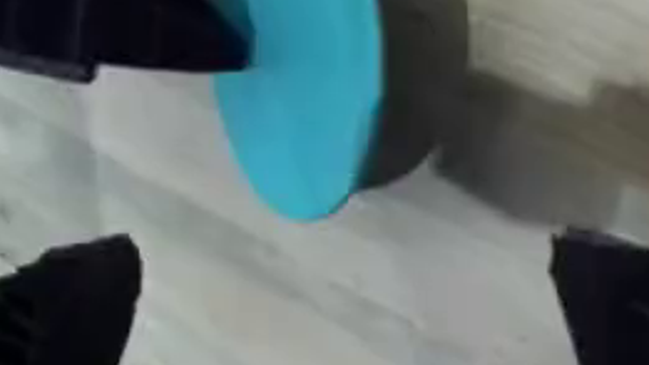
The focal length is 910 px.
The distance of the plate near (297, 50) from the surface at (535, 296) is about 0.119 m.
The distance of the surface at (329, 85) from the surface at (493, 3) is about 0.059 m.
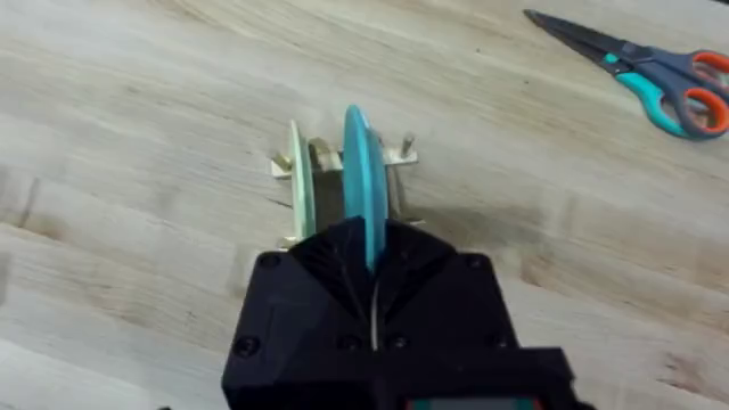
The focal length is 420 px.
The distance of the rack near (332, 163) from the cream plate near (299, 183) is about 0.104 m.
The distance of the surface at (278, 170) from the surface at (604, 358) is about 0.325 m.
